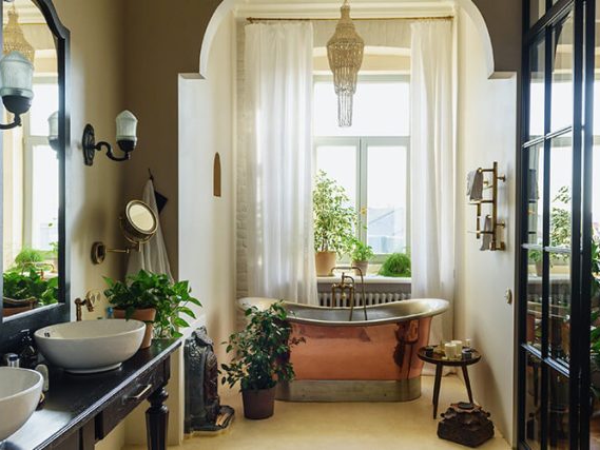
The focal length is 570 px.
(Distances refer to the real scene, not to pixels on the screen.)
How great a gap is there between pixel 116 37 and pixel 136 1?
0.26m

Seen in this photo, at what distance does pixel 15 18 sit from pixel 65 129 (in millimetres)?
511

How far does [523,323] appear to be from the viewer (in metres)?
3.09

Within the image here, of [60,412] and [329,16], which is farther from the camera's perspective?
[329,16]

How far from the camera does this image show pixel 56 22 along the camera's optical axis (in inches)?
100

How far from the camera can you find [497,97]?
355 cm

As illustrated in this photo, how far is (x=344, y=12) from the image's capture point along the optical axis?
402cm

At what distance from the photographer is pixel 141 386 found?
2.27 meters

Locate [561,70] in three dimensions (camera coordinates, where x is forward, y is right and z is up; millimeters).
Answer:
(2627, 1238, 734)

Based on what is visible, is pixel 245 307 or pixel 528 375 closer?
pixel 528 375

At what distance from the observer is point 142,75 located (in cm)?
332

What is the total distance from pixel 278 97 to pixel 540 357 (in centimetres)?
316

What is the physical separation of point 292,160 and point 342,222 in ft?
2.42

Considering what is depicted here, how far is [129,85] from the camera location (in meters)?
3.34

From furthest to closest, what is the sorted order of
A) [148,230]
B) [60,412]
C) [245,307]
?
[245,307]
[148,230]
[60,412]

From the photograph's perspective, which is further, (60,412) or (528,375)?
(528,375)

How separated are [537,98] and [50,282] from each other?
251 centimetres

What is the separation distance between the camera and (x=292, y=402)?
424cm

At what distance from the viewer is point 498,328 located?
11.5 feet

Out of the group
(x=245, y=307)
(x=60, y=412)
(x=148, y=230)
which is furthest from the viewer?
(x=245, y=307)

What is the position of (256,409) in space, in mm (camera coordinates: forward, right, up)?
(3885, -290, -1251)

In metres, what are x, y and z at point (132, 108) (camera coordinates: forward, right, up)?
(3.34, -0.96, 0.67)

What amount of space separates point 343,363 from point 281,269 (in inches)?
45.6
